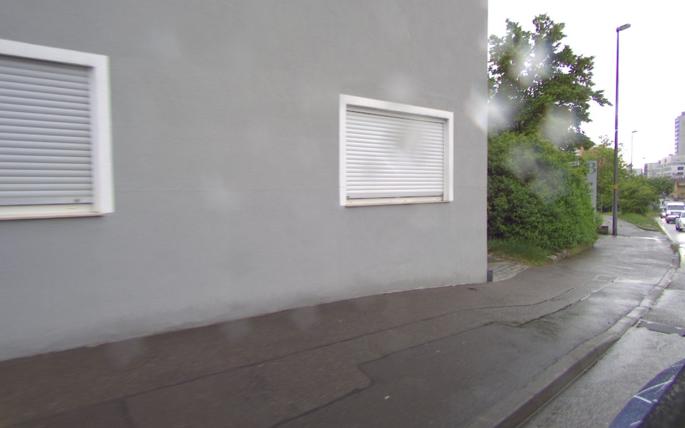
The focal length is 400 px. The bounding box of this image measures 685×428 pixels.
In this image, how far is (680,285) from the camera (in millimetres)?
7645

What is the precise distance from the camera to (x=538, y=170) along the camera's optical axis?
11.0 meters

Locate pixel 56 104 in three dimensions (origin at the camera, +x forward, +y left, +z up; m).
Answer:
(3.23, 2.41, 0.89)

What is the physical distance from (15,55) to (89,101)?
58 cm

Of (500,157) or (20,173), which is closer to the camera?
(20,173)

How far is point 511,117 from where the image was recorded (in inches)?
743

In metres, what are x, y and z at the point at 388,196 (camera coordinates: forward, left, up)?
(5.63, -0.66, 0.24)

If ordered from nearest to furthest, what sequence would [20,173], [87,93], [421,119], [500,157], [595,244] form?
[20,173] → [87,93] → [421,119] → [500,157] → [595,244]

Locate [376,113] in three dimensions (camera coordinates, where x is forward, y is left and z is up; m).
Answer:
(5.42, -0.47, 1.33)

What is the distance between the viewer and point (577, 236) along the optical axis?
10.7 m

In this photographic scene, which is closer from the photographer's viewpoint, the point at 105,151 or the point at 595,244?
the point at 105,151

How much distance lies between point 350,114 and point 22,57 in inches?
134

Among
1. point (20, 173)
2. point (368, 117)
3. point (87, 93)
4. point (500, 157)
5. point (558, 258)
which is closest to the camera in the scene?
point (20, 173)

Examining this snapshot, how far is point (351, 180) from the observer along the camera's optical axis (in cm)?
524

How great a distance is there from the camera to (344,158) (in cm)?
508

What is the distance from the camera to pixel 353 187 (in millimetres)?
5259

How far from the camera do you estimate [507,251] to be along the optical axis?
32.3ft

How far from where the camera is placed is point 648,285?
751 centimetres

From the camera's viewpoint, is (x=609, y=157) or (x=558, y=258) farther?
(x=609, y=157)

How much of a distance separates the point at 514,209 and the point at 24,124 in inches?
413

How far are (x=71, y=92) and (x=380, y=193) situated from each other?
146 inches

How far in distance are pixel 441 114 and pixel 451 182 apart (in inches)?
41.0

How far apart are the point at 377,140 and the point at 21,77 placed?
390cm
